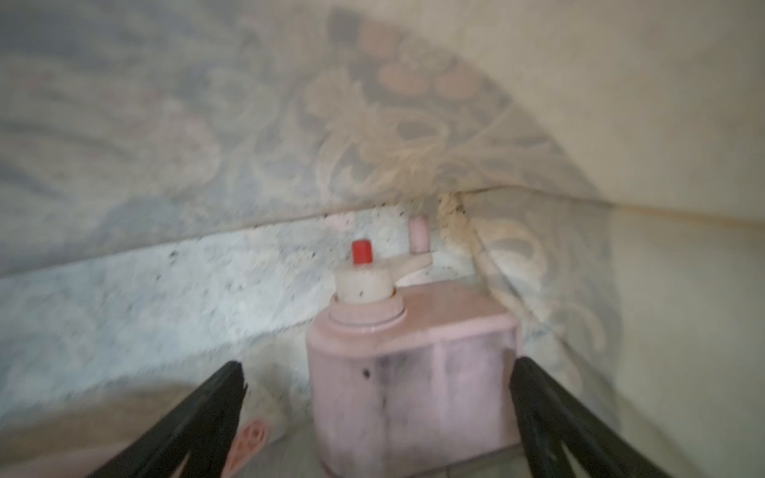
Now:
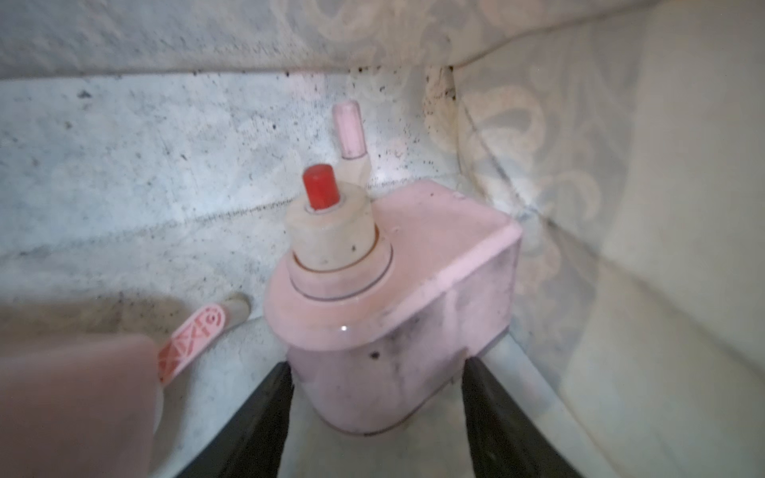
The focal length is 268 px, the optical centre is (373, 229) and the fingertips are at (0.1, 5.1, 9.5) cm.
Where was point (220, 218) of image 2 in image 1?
[267, 336]
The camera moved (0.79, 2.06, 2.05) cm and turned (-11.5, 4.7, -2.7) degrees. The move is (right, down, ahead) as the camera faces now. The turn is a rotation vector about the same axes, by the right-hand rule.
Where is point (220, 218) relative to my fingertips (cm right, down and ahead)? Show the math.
Same point in image 1: (267, 336)
Lens distortion: small, but non-square pixels can throw off triangulation
Depth ≈ 12.8 cm
Right of the camera = (x - centre x) · depth / focal length = (220 - 373) · 12.8 / 268 = -7.3 cm
Down from the camera = (y - centre y) · depth / focal length = (218 - 229) · 12.8 / 268 = -0.5 cm
From the fingertips = (right, down, depth) - fingertips = (-7.3, -0.5, 12.8) - (0.1, 5.1, 9.5) = (-7.4, -5.6, 3.3) cm
Would the fingertips close on that exact spot? no
